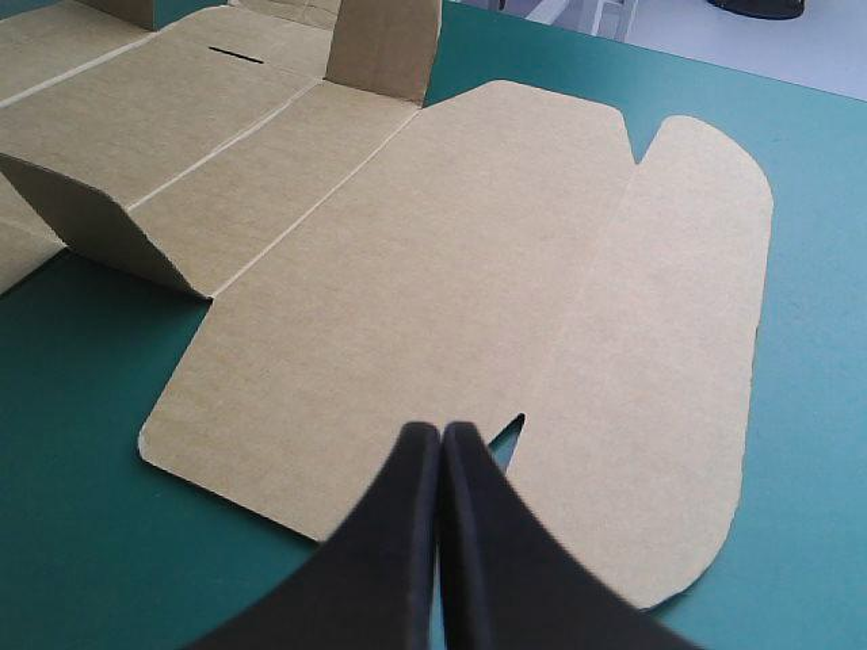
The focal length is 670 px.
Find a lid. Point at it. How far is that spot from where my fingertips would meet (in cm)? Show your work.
Where the fingertips would meet: pixel (439, 469), depth ≈ 12.2 cm
Lid: pixel (408, 271), depth ≈ 40.8 cm
Forward = object depth − fingertip depth = 40.8 − 12.2 = 28.6 cm
Right of the fingertips ≈ -1.6 cm
Down from the fingertips ≈ -4.6 cm
Total distance = √(forward² + right² + down²) = √(28.6² + (-1.6)² + (-4.6)²) = 29.0 cm
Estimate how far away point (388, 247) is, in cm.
42.4
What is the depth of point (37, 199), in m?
0.353
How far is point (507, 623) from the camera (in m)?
0.063
